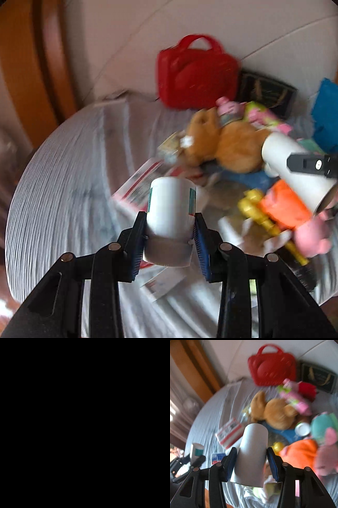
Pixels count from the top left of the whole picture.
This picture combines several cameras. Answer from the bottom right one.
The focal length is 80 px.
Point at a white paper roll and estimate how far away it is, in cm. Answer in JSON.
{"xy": [252, 454], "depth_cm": 10.0}
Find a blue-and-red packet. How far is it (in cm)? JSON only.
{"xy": [218, 458], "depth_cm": 28.0}
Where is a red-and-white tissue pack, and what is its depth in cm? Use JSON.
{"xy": [229, 433], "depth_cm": 29.7}
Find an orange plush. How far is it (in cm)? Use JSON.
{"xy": [299, 454], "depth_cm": 17.4}
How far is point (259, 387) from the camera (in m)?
0.49
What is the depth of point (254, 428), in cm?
13.0
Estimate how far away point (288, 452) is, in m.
0.20
